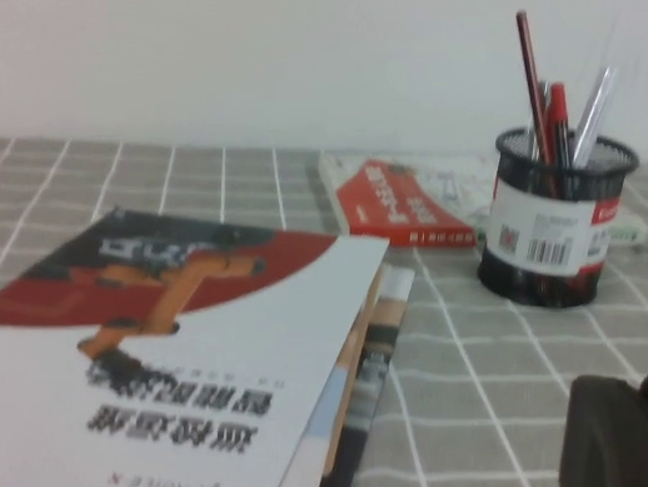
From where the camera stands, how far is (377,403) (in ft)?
1.304

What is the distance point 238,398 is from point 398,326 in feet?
0.447

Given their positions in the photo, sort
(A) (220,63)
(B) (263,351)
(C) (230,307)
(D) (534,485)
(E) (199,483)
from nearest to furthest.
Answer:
(E) (199,483) → (D) (534,485) → (B) (263,351) → (C) (230,307) → (A) (220,63)

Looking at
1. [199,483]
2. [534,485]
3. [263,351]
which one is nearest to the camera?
[199,483]

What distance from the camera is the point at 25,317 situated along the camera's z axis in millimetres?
442

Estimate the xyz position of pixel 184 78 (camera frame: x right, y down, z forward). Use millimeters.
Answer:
(-135, -160, 746)

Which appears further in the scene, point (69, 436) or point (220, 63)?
point (220, 63)

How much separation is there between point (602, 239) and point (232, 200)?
30.5cm

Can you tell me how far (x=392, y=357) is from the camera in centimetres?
44.2

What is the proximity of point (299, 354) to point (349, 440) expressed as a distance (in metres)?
0.059

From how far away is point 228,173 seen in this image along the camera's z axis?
71.0 centimetres

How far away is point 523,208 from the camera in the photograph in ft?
1.606

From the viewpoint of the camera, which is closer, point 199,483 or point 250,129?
point 199,483

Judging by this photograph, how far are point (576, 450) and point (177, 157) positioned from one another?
66.6cm

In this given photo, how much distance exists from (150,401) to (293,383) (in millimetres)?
70

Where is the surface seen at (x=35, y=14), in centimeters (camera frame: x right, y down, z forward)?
(-26.3, -20.9, 71.3)

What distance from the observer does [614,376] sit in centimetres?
43.9

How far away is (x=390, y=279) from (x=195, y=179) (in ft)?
0.811

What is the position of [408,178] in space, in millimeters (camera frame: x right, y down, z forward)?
(76, -58, 681)

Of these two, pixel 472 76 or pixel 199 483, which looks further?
pixel 472 76

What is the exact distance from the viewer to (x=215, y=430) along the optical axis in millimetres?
347

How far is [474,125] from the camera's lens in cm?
78.4

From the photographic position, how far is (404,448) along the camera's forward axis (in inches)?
14.54
